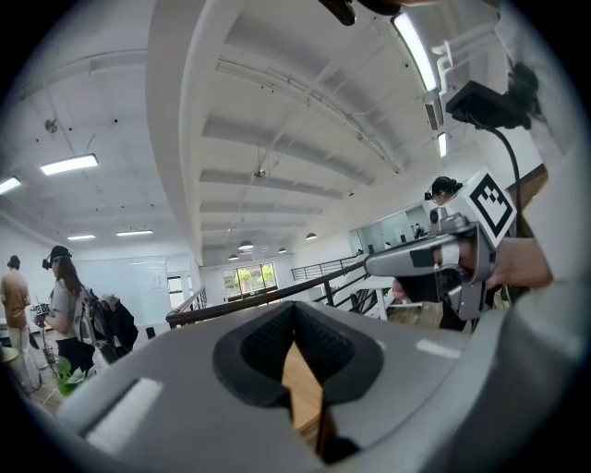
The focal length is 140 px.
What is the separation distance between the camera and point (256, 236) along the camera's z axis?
6.165 m

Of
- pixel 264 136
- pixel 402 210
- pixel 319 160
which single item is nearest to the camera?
pixel 264 136

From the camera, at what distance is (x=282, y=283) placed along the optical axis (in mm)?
5865

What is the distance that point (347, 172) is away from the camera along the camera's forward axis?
3.556m

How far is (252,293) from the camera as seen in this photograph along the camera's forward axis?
5.426 meters

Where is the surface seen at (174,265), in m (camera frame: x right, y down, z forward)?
(-3.996, 0.977, 3.788)

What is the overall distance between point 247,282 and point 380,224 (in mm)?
6077

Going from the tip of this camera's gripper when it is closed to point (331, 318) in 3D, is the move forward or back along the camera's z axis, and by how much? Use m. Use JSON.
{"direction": "back", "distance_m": 0.033}

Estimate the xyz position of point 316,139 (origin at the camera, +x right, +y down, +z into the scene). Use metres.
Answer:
(0.442, -1.935, 2.405)

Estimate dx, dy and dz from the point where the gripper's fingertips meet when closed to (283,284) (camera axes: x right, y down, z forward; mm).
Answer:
(-483, 2021, 5752)

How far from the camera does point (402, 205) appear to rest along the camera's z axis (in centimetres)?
380.4

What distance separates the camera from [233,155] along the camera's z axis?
2428mm

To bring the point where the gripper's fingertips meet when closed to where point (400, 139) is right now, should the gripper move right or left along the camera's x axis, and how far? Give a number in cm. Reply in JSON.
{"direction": "right", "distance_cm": 244.8}

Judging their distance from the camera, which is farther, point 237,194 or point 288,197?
point 288,197

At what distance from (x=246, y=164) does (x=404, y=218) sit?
5.736m

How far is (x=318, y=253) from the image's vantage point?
19.351 ft

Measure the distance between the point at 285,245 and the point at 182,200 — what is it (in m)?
5.549

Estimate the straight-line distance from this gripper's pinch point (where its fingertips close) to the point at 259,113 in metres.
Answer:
2.527

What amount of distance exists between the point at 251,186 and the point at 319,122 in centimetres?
220.7

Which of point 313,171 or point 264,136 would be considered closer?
point 264,136

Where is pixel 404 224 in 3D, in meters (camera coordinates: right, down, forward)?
(4.312, -0.457, 4.611)

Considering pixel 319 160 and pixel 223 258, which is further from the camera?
pixel 223 258

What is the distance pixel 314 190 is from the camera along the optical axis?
4438 millimetres

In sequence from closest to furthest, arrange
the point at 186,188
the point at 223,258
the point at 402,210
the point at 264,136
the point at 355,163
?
the point at 186,188, the point at 264,136, the point at 355,163, the point at 402,210, the point at 223,258

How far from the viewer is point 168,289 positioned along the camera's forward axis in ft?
11.630

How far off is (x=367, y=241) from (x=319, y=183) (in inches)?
128.20

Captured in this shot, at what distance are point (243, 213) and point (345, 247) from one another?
4.072 meters
